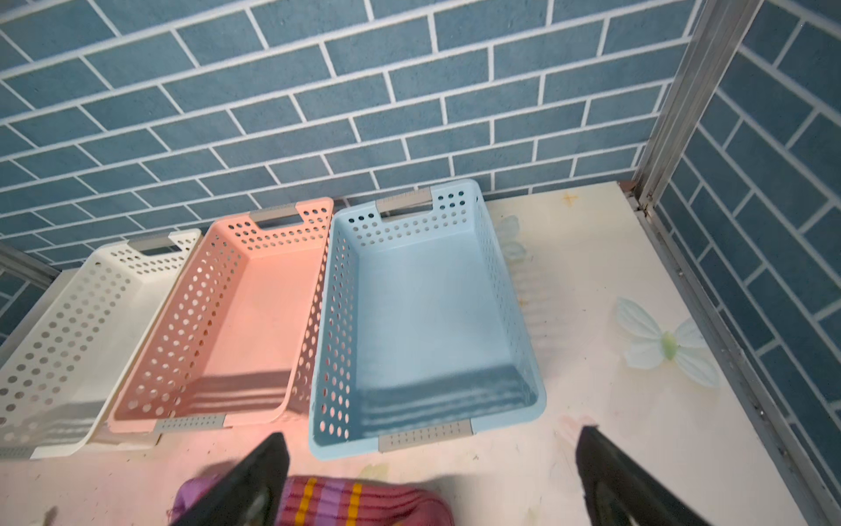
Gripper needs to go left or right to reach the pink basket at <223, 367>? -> left
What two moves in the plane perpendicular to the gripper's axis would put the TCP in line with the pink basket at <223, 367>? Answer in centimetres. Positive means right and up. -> -28.7, -21.3
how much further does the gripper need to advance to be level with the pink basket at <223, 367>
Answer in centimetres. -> 25.3
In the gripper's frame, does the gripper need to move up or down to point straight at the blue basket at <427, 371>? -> down
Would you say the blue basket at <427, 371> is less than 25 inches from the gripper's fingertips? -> Yes.
